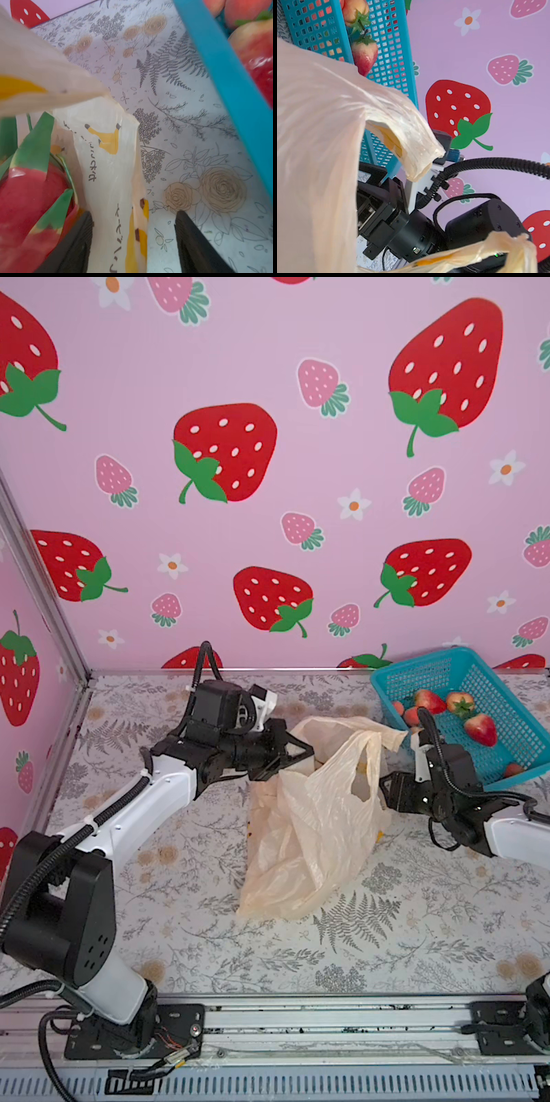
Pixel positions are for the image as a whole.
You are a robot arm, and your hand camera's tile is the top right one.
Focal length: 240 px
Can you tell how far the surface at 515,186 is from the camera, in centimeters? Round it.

69

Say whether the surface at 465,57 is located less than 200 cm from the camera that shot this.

Yes

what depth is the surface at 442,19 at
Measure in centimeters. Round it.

72

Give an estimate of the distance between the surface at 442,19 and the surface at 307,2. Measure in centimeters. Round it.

49

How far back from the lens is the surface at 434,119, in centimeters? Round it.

74

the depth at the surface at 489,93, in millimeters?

696

